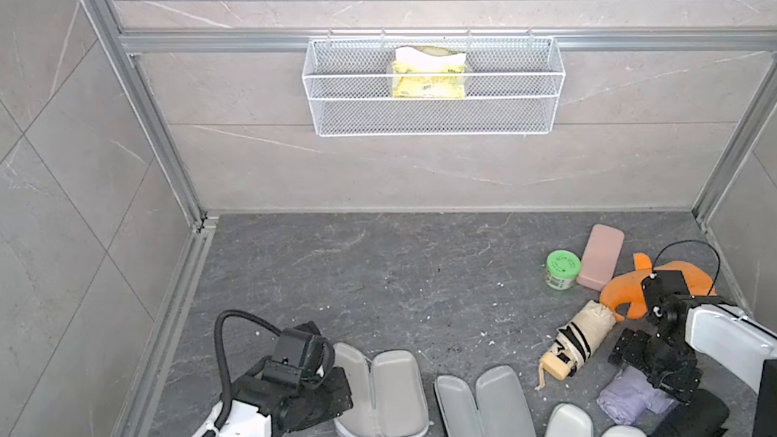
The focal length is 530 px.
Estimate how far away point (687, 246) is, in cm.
117.9
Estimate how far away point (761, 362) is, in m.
0.536
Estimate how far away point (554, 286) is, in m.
1.090
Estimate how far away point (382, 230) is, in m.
1.207
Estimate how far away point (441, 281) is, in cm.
111.3
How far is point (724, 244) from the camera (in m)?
1.223
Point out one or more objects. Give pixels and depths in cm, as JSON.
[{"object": "pink rectangular case", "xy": [603, 248], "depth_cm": 113.1}, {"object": "green lidded small jar", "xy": [563, 266], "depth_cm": 107.2}]
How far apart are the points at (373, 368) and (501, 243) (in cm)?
41.9
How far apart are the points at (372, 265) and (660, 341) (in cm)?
59.5
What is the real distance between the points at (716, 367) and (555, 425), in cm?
34.0
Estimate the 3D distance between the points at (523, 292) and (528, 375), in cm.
18.9
